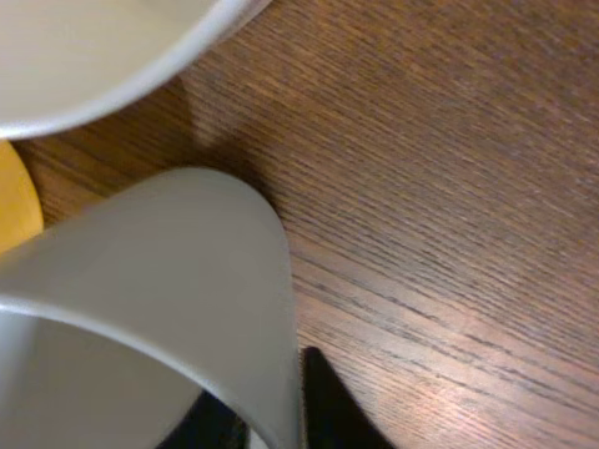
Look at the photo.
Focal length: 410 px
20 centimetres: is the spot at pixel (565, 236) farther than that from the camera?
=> No.
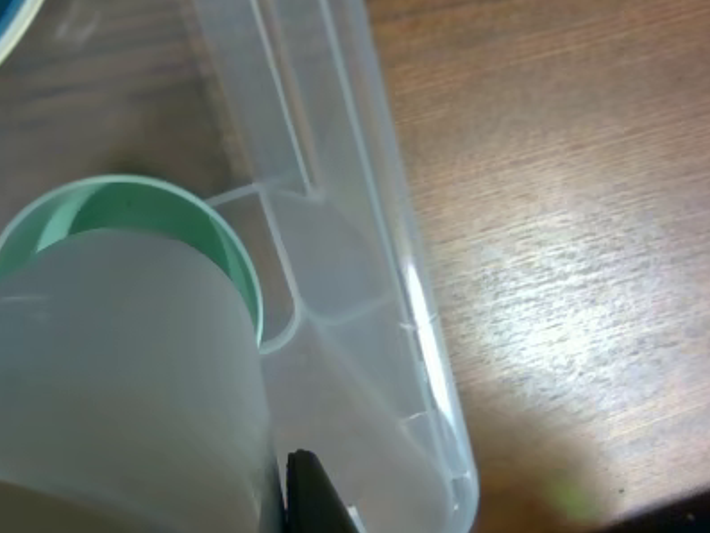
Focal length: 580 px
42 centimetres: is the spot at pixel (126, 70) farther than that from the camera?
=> No.
